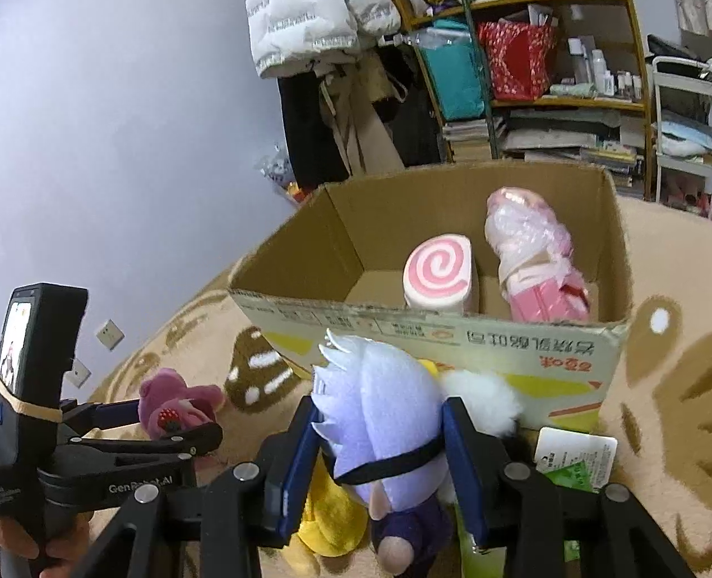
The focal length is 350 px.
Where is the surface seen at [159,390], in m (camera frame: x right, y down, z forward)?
(-0.152, 0.074, 0.226)

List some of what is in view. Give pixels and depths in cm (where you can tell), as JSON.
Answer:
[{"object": "pink swirl plush", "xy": [439, 276], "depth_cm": 24.5}, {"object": "green packet", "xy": [574, 473]}, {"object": "pink wrapped doll", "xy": [535, 259], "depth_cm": 16.7}, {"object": "white-haired doll", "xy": [383, 427], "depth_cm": 9.6}, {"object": "cardboard box", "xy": [494, 339], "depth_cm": 13.8}, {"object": "white fluffy toy", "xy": [483, 398], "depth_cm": 12.8}]

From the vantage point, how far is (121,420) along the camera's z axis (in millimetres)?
211

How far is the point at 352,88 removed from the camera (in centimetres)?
103.3

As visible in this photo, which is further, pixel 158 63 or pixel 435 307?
pixel 158 63

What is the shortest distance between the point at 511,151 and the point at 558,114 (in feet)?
0.679

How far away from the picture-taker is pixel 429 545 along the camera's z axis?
0.325ft

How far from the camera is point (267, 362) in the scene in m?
0.328

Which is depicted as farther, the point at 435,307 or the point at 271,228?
the point at 271,228

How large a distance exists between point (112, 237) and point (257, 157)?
0.627m

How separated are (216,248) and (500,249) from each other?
49.13 inches

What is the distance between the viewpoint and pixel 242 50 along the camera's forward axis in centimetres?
108.0

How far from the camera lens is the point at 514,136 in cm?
94.8

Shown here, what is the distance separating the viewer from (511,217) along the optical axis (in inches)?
7.35

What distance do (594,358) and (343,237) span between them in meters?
0.263

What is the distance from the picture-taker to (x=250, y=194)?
1288 mm

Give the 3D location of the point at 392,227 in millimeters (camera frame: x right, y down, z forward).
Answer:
(33, -56, 312)

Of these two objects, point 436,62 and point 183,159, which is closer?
point 436,62
